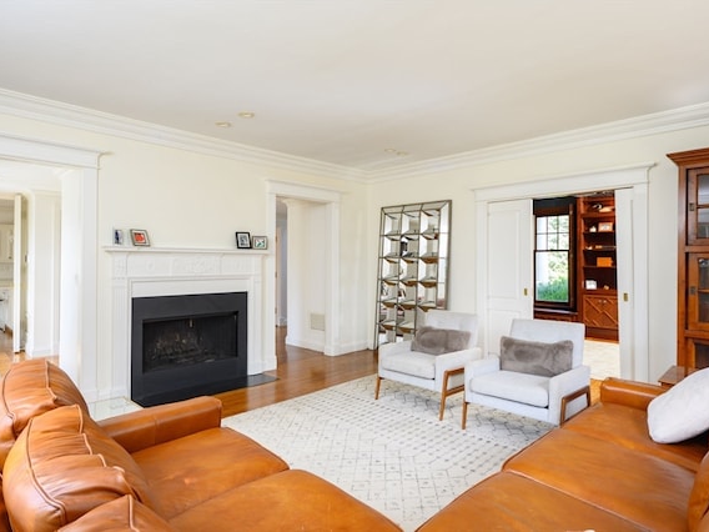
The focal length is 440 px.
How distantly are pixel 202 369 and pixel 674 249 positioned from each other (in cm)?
485

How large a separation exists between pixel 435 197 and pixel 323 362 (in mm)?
2654

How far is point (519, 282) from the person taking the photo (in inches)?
203

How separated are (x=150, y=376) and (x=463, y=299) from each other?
12.2 ft

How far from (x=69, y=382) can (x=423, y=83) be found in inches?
117

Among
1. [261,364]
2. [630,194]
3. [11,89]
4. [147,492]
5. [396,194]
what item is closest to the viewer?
[147,492]

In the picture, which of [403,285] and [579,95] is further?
[403,285]

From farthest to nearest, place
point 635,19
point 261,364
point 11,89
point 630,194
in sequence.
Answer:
1. point 261,364
2. point 630,194
3. point 11,89
4. point 635,19

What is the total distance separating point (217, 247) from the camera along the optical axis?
4969mm

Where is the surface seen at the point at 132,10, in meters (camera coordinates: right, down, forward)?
(-1.22, -1.40, 2.41)

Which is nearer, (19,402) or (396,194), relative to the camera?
(19,402)

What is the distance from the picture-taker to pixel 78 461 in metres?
1.05

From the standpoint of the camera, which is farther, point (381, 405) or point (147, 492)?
point (381, 405)

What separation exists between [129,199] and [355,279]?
3253 millimetres

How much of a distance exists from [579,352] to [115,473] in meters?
3.32

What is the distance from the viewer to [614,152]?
14.5 feet

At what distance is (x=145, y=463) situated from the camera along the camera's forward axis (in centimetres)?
187

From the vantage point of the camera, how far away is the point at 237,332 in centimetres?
511

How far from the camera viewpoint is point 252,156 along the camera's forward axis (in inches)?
207

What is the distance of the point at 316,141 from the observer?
496 centimetres

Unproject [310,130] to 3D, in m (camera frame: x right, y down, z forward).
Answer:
(-0.46, -1.40, 4.55)

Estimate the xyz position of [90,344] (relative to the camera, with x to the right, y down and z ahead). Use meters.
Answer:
(-2.45, 0.72, 4.08)

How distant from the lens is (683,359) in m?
3.64
